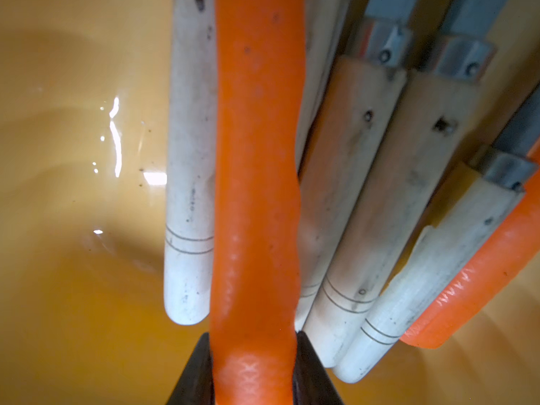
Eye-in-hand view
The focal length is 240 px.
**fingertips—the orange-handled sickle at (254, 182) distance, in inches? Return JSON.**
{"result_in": 2.6}

